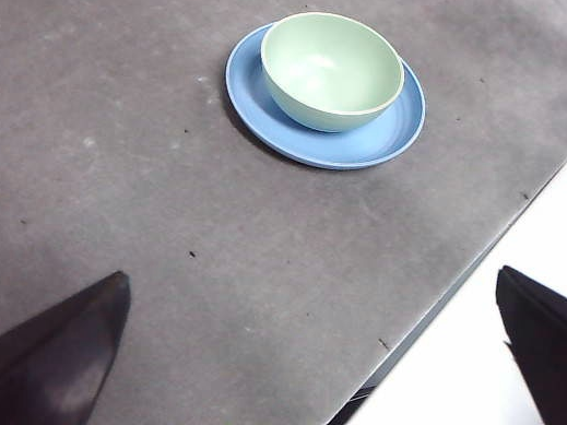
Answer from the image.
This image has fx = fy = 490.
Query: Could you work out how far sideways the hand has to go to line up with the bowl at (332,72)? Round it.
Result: Right by 2 cm.
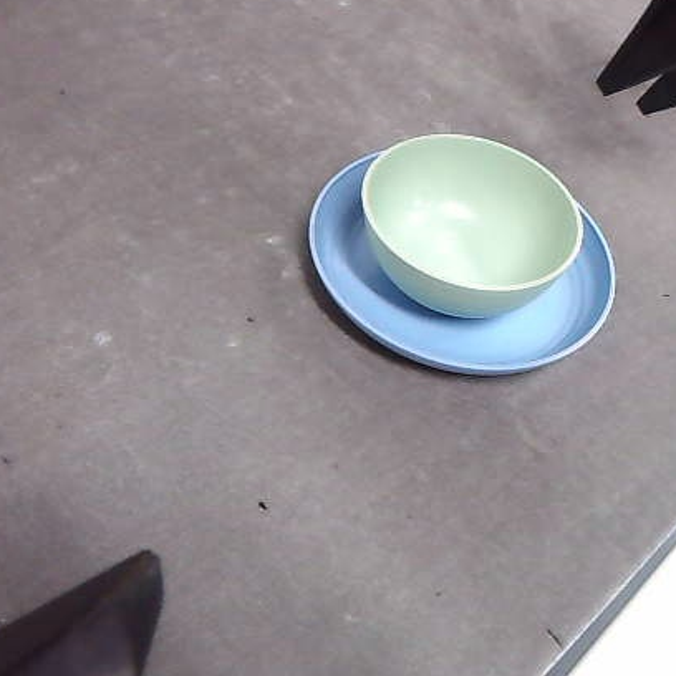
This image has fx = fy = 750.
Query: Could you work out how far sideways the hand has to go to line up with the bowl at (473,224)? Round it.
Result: Right by 2 cm.
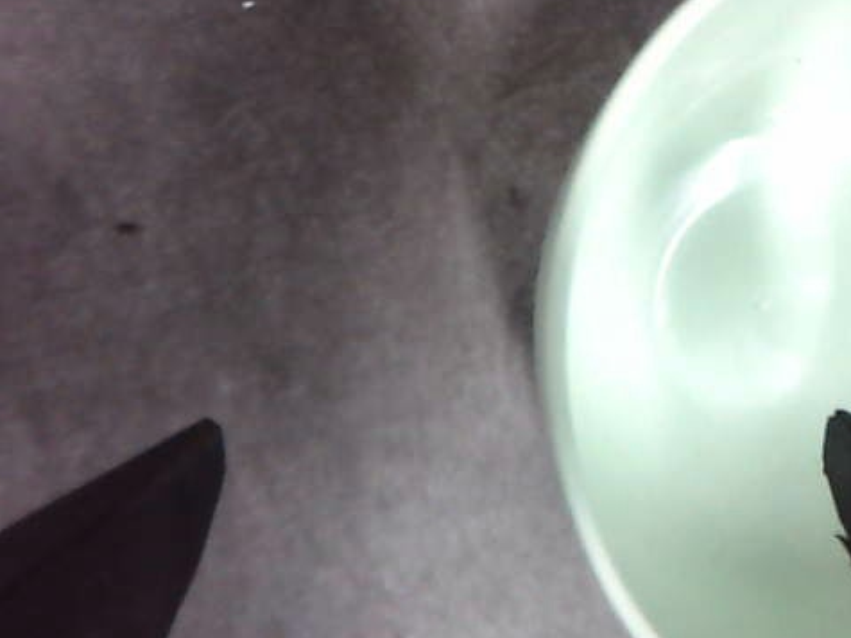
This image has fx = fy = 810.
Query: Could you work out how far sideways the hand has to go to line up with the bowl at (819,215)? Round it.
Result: Right by 6 cm.
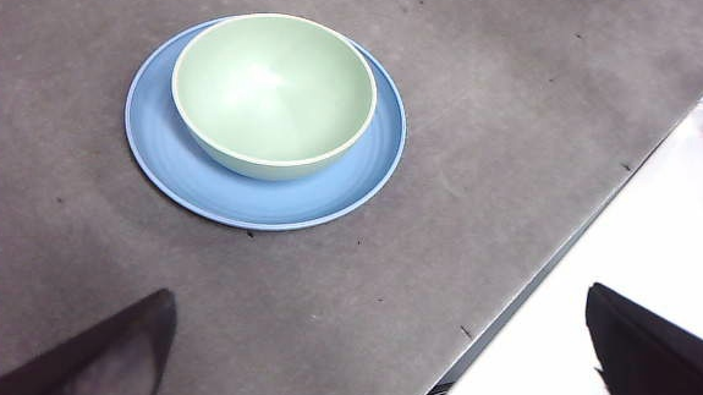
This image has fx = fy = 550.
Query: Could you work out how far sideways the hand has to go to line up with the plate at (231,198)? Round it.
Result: Left by 11 cm.
